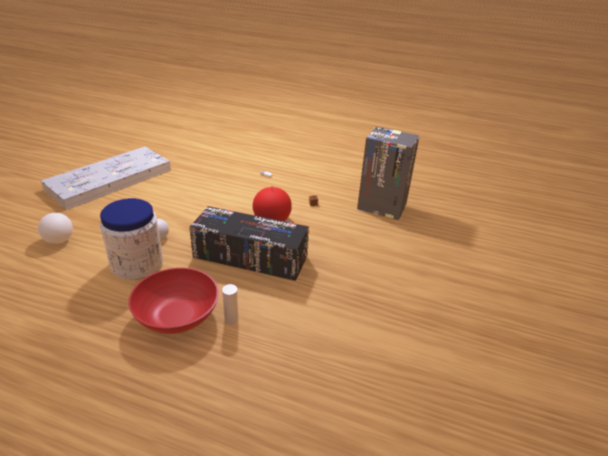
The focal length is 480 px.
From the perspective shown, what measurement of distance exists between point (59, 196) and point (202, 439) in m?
0.629

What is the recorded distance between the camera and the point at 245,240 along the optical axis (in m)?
0.808

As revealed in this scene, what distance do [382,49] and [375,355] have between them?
176.6 cm

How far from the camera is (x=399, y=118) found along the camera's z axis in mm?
1472

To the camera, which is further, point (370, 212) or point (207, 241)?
point (370, 212)

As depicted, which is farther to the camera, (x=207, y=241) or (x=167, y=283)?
(x=207, y=241)

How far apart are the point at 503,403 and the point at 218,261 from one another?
1.649ft

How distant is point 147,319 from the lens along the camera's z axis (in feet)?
2.368

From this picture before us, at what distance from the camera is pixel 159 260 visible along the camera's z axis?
2.713 ft

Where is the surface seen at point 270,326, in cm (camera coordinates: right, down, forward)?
(-5.1, 15.2, 73.8)

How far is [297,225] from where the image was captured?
844 millimetres

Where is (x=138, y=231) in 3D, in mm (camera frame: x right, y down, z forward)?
(-264, 5, 763)

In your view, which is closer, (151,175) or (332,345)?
(332,345)

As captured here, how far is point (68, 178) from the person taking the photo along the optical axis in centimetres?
102.8

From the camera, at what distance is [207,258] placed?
857 mm

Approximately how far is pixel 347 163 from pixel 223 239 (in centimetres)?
49.2

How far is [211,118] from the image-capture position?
4.618 feet
